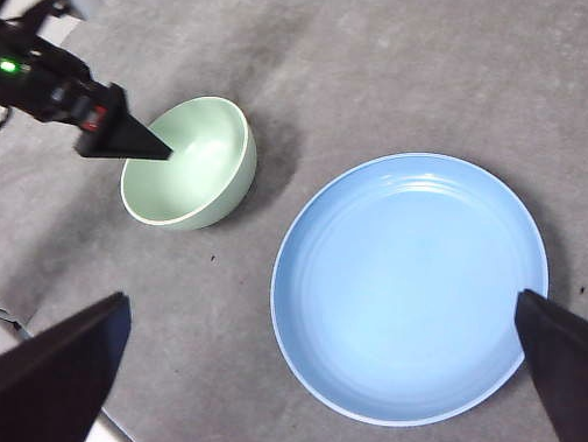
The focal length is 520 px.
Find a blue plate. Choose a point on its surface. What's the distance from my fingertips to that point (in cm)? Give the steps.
Where the fingertips would meet: pixel (326, 307), depth ≈ 12.3 cm
Blue plate: pixel (404, 264), depth ≈ 39.5 cm
Forward = object depth - fingertip depth = 39.5 - 12.3 = 27.2 cm
Right of the fingertips ≈ 6.1 cm
Down from the fingertips ≈ 3.2 cm
Total distance = sqrt(forward^2 + right^2 + down^2) = sqrt(27.2^2 + 6.1^2 + 3.2^2) = 28.1 cm
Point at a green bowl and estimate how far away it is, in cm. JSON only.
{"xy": [190, 189], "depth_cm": 51.9}
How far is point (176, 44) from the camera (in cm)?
66.3
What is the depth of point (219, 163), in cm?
52.3
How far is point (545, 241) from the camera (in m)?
0.367
